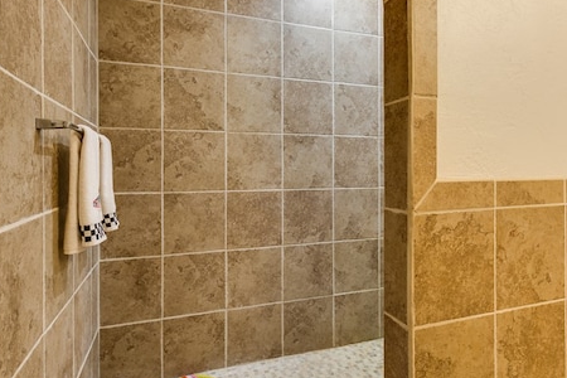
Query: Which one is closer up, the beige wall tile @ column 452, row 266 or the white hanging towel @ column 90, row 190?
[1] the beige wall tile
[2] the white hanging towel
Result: 1
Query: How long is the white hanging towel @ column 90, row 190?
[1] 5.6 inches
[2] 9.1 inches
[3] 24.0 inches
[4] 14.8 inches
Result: 4
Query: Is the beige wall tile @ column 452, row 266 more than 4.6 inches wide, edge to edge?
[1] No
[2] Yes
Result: 2
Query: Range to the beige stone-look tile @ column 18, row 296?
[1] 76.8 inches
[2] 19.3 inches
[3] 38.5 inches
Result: 3
